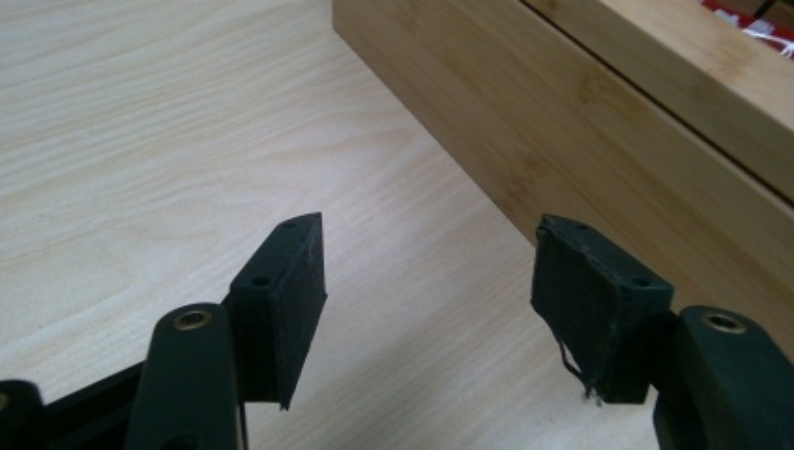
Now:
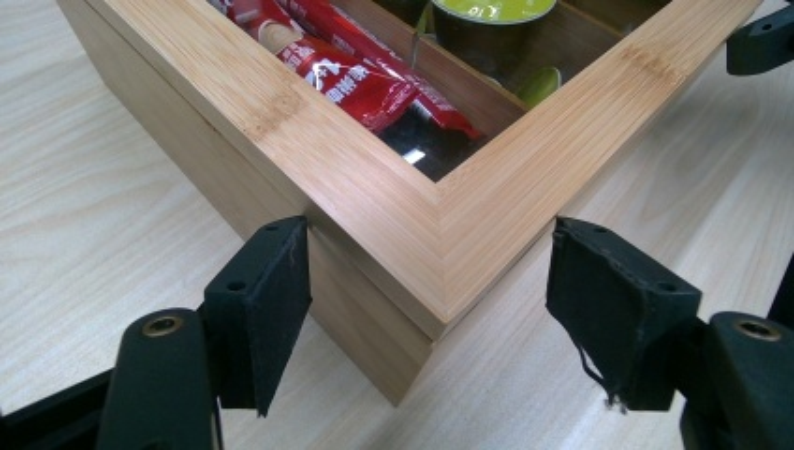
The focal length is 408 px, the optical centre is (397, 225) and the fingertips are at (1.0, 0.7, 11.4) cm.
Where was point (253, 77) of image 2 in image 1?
[682, 17]
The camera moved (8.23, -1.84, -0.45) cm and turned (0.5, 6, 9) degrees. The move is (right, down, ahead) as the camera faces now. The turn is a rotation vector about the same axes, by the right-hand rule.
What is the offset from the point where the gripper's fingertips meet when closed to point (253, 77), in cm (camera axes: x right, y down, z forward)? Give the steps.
Match in image 1: (682, 17)
Lens distortion: small
Without the rotation = (682, 17) rotated by (-0.5, -6, -9) degrees = (589, -2)
Disparity in x = 589 − 253 = 336 px
Pixels from centre = 589 − 397 = 192 px
Depth = (focal length × move right − pixels from centre × move ahead) / disparity = (408 × 8.23 − 192 × (-0.45)) / 336 = (3357.84 − (-86.4)) / 336 = 3444.24 / 336 = 10.3 cm
Right of the camera = (x − centre x) × depth / focal length = (253 − 397) × 10.3 / 408 = -3.6 cm
Down from the camera = (y − centre y) × depth / focal length = (77 − 225) × 10.3 / 408 = -3.7 cm
From the fingertips = (right, down, depth) − fingertips = (-3.6, -3.7, 10.3) − (1.0, 0.7, 11.4) = (-4.6, -4.4, -1.1) cm
Between the fingers? no
